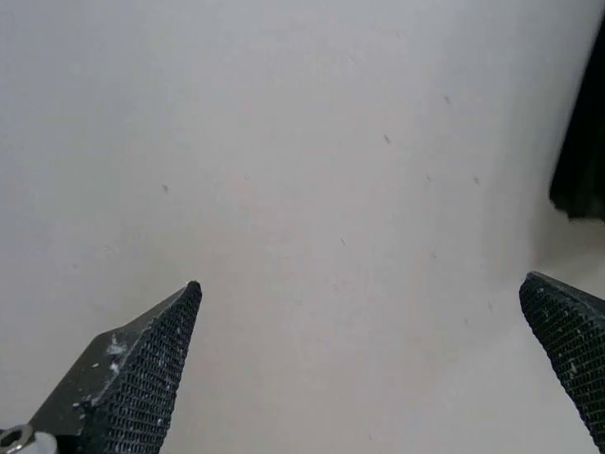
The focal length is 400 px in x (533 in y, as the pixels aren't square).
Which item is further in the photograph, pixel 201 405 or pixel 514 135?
pixel 201 405

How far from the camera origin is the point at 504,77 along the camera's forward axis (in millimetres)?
345

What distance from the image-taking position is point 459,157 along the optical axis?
0.37 m

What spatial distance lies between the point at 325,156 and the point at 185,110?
5.55 inches

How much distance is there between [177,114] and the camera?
40.4 centimetres

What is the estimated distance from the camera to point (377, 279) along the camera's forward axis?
0.42 metres

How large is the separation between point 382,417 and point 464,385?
0.328ft

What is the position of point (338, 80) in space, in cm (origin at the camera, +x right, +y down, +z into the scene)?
(3.3, -10.0, 37.0)

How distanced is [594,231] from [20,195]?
0.60m

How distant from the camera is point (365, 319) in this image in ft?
1.41

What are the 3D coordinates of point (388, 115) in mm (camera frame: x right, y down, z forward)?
(81, -77, 371)

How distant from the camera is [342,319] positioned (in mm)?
436

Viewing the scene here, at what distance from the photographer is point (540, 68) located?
0.34 metres

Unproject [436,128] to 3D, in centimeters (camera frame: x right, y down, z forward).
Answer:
(12.5, -6.9, 36.7)

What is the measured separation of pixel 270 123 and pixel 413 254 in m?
0.17

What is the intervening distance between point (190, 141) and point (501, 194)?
1.009ft

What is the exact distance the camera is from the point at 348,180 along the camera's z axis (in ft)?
1.29

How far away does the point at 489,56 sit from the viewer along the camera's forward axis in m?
0.34

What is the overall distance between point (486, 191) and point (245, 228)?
244 millimetres
